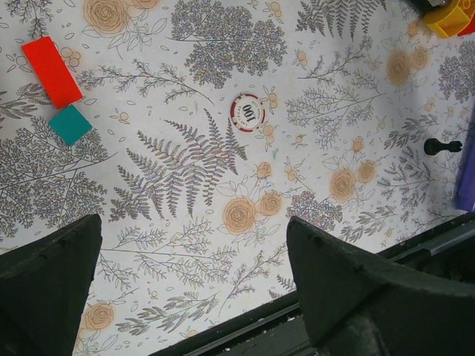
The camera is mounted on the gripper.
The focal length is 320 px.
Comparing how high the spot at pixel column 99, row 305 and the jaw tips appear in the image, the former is lower.
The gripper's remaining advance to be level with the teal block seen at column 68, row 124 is 121 mm.
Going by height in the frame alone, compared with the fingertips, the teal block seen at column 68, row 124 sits higher.
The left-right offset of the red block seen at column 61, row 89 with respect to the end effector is 109 mm left.
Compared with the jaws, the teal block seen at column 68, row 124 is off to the left.
